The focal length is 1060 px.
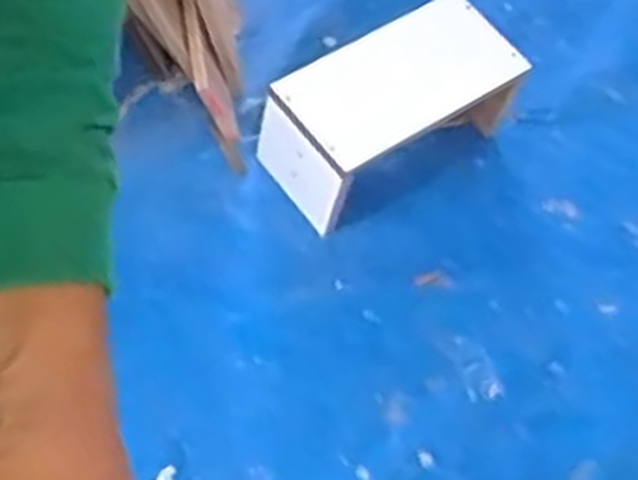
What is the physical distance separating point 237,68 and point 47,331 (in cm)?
145.1

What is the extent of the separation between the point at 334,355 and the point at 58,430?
1.207m

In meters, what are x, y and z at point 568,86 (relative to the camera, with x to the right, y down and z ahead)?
(0.414, -0.256, 1.845)

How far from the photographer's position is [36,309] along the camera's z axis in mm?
336

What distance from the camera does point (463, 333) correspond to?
62.15 inches

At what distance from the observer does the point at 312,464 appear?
56.72 inches

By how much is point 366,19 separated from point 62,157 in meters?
1.538

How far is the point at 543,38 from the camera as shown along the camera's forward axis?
194.0 cm

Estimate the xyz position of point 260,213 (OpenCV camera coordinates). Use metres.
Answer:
(-0.093, -0.040, 1.647)

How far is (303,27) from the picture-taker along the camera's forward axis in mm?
1849

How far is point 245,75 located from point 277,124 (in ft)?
0.814

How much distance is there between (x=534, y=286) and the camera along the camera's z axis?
163.9 centimetres

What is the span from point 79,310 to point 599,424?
4.336 feet

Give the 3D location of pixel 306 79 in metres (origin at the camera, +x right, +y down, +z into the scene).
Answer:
(-0.020, -0.231, 1.548)

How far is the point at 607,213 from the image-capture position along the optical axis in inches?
67.99

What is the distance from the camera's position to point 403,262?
5.413 ft

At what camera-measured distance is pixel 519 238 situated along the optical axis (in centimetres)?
167.9
